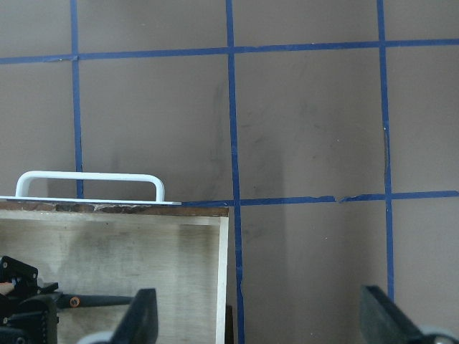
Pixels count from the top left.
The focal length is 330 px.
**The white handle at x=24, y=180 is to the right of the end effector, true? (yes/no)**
No.

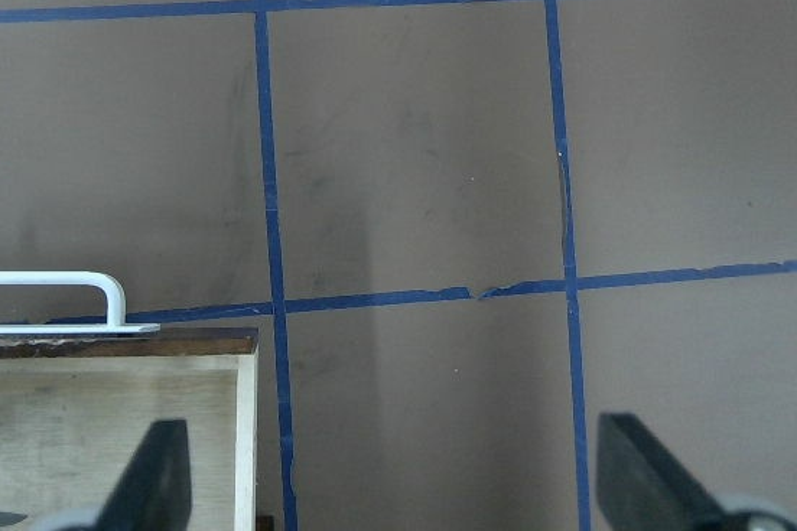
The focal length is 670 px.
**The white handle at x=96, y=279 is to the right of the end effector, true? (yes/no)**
No.

